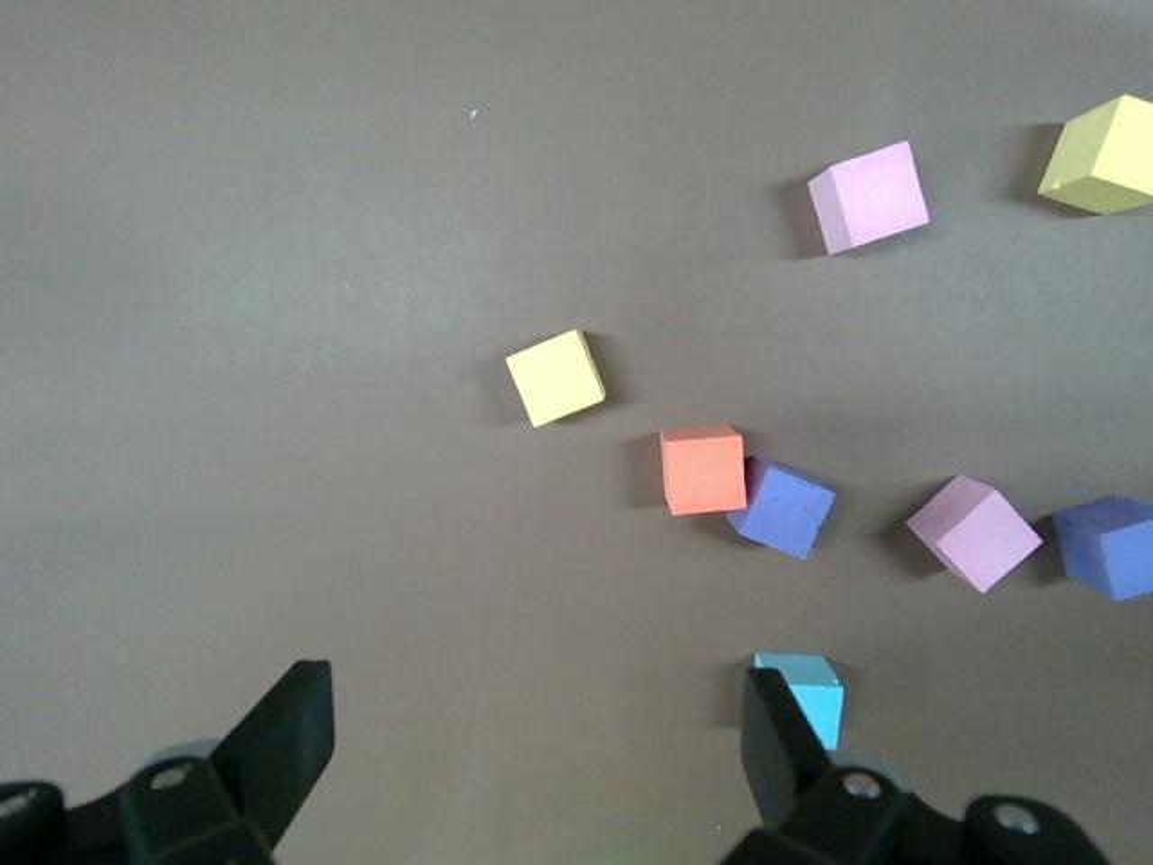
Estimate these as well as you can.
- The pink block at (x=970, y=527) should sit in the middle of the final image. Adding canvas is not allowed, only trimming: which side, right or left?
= left
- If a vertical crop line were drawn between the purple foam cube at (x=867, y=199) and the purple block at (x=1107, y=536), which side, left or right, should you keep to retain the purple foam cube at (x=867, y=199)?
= left
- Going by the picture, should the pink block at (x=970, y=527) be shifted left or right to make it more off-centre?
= right
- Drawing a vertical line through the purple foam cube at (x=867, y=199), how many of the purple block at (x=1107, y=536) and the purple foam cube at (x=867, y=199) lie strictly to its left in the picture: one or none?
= none
